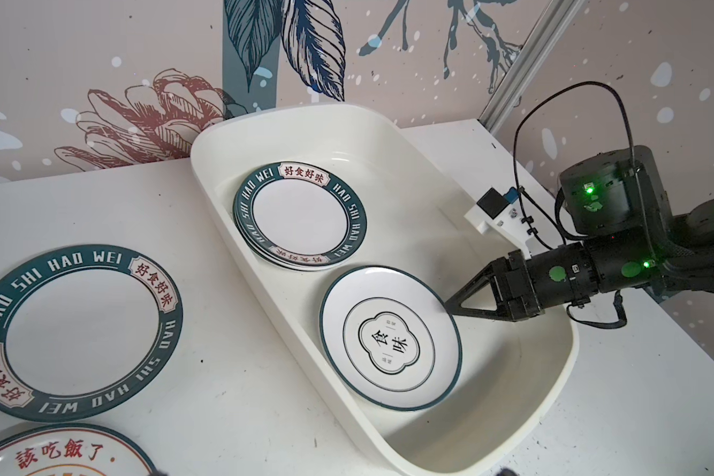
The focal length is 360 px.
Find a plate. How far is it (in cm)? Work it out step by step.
Position in the image: (390, 335)
Edge pixels: (334, 282), (447, 394)
Size in the image = sqrt((447 - 334)^2 + (394 - 282)^2) = 159 px
True size: about 18.0 cm
Depth = focal length * true size / size in the image = 360 * 18.0 / 159 = 40.8 cm
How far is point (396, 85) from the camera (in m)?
0.676
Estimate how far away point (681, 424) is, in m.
0.507
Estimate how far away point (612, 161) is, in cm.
31.9
